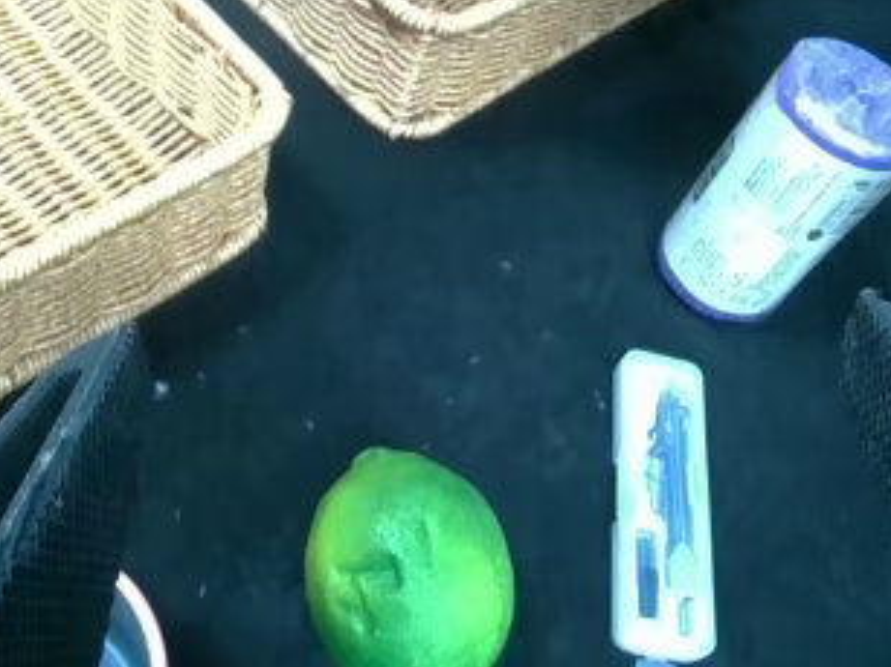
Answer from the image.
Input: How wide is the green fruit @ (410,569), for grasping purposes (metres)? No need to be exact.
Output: 0.07 m
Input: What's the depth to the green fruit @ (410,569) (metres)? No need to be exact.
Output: 0.27 m
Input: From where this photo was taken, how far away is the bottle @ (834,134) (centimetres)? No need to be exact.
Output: 34 cm
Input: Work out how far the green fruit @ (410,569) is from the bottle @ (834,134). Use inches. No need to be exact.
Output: 9 in
